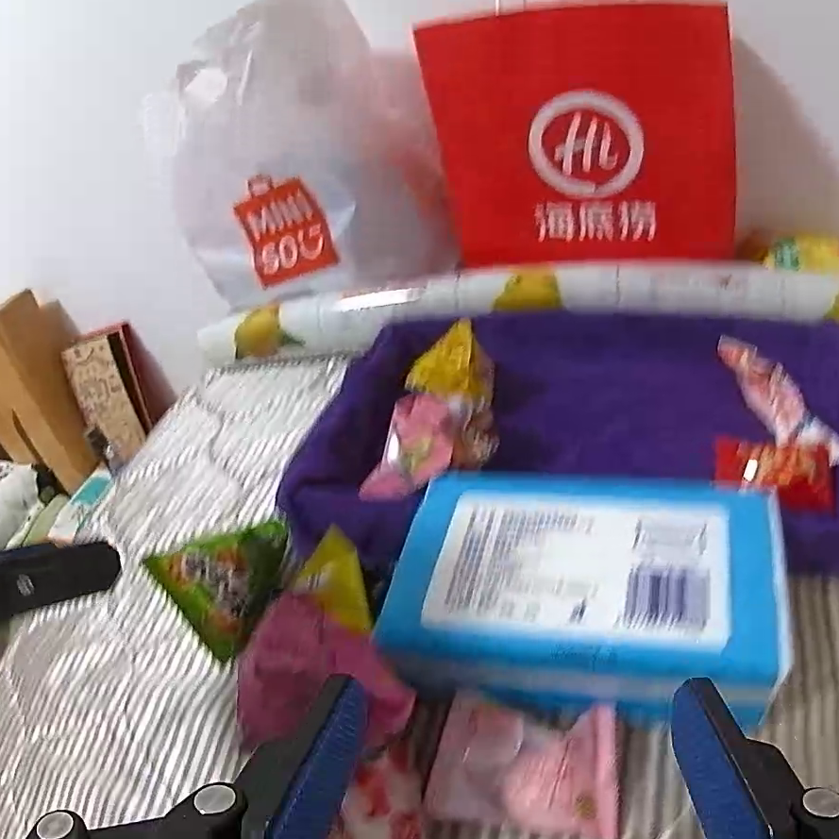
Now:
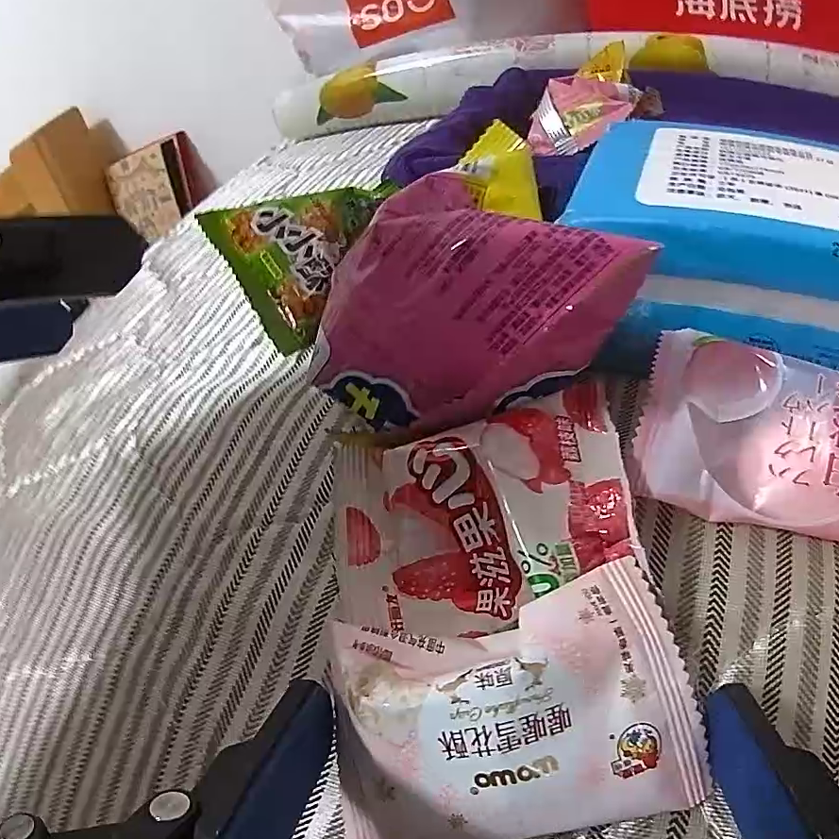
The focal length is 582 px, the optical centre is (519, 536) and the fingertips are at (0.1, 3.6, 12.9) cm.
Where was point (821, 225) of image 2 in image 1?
[551, 627]
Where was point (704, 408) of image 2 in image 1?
[477, 756]
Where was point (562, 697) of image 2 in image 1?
out of view
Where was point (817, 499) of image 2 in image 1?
[549, 814]
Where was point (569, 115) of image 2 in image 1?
[407, 452]
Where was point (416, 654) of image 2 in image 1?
out of view
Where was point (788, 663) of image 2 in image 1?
out of view
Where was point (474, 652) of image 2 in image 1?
out of view
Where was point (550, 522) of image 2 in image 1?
[379, 838]
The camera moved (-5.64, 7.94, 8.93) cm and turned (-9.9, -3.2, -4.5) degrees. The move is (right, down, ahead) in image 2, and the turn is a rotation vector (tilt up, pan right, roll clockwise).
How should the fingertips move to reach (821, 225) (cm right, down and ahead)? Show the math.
In image 1: (551, 627)
Lens distortion: too large to triangulate
Depth by eye ~ 11.9 cm
Right of the camera ~ 7.7 cm
Down from the camera ~ -8.0 cm
Offset = (right, down, depth) - fingertips = (7.7, -8.0, 11.9) - (0.1, 3.6, 12.9) = (7.6, -11.6, -1.0) cm
Would closing now pinch that exact spot? no
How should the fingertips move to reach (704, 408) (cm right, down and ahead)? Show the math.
In image 1: (477, 756)
Lens distortion: too large to triangulate
Depth by eye ~ 13.7 cm
Right of the camera ~ 4.6 cm
Down from the camera ~ -3.2 cm
Offset = (right, down, depth) - fingertips = (4.6, -3.2, 13.7) - (0.1, 3.6, 12.9) = (4.5, -6.8, 0.8) cm
Would closing now pinch that exact spot? no
